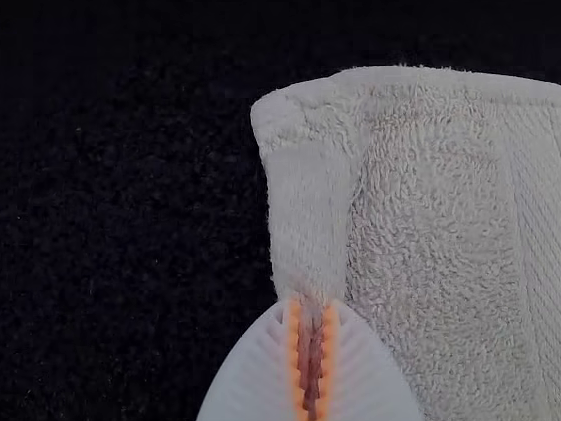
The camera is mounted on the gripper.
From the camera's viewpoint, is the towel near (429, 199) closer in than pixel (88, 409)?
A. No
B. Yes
A. No
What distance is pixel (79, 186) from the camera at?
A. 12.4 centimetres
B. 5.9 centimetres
A. 12.4 centimetres
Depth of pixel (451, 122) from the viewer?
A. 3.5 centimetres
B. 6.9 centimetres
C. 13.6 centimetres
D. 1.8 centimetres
C. 13.6 centimetres
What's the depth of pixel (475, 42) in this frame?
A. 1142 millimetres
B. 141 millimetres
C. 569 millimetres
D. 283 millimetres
B. 141 millimetres
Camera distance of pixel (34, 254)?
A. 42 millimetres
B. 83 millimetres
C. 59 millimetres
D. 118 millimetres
D. 118 millimetres
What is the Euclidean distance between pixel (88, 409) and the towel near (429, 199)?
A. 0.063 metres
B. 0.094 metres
B. 0.094 metres
